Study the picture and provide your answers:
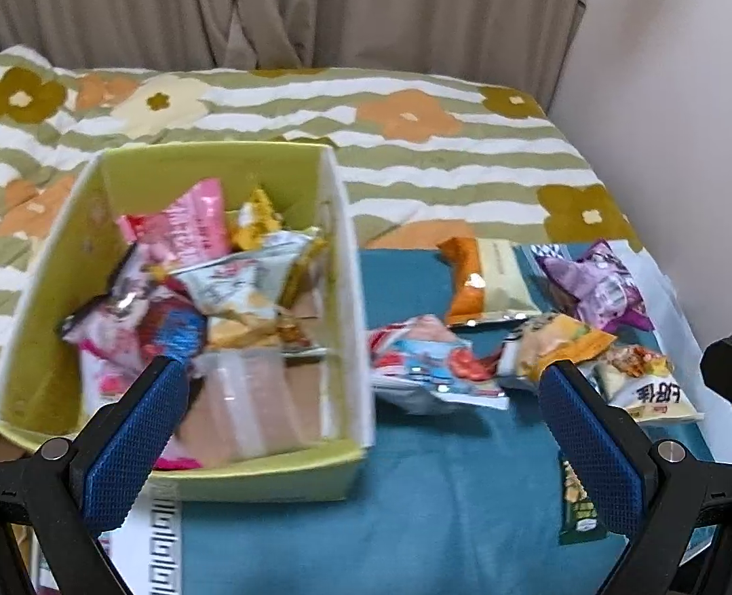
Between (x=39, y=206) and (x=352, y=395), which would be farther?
(x=39, y=206)

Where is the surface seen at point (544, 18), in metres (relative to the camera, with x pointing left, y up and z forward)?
(-0.618, 0.927, 1.097)

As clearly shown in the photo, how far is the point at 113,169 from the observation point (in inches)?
14.14

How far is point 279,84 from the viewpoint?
105.5 cm

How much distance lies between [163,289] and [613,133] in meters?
1.25

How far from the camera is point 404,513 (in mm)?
307

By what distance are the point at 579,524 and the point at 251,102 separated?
113.2cm

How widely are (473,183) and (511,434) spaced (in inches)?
26.14

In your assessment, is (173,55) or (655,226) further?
(173,55)

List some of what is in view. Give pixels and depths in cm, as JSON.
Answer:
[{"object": "teal cloth", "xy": [351, 547], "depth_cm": 28.5}, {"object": "green cardboard box", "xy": [46, 343], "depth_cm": 25.7}]

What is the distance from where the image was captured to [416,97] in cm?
108.6

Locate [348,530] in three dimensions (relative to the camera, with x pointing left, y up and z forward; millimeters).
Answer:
(13, -185, 293)

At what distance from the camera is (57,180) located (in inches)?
29.11

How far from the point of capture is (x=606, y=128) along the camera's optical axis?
3.452 feet

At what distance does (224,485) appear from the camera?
242 mm

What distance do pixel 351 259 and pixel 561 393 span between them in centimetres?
21.6

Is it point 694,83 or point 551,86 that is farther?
point 551,86

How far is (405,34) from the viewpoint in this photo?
117.5cm
